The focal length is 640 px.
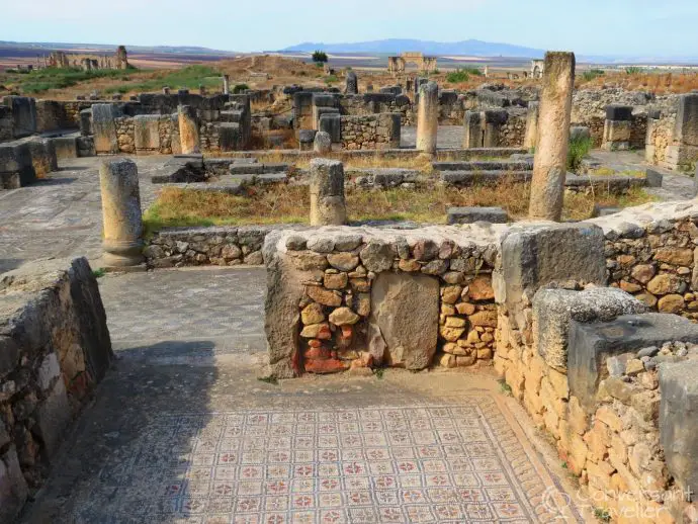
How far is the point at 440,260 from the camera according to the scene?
5.50 m

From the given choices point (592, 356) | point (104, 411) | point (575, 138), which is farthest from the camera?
point (575, 138)

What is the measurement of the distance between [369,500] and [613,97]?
2153 cm

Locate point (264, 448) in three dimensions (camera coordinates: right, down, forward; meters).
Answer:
(-0.60, 1.32, 4.52)

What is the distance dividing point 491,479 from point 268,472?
1465mm

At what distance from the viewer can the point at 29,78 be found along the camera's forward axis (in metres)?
48.5

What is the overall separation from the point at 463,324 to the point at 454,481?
71.0 inches

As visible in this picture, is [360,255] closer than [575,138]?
Yes

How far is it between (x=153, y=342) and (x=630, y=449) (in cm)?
481

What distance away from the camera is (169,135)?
19.3 metres

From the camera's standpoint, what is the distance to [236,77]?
5034 centimetres

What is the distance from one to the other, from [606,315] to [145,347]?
14.5 ft

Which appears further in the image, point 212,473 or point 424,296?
point 424,296

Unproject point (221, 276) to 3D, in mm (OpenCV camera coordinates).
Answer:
(-1898, 218, 9477)

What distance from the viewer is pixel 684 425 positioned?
118 inches

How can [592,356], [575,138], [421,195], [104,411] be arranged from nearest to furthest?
[592,356]
[104,411]
[421,195]
[575,138]

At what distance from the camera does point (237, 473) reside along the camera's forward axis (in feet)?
13.9

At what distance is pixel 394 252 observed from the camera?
18.0ft

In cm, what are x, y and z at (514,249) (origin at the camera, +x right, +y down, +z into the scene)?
(132, -10, 509)

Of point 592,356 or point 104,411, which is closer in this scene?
point 592,356

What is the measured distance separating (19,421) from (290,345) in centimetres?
219

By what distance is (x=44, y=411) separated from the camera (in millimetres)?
4367

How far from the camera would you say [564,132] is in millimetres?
9875
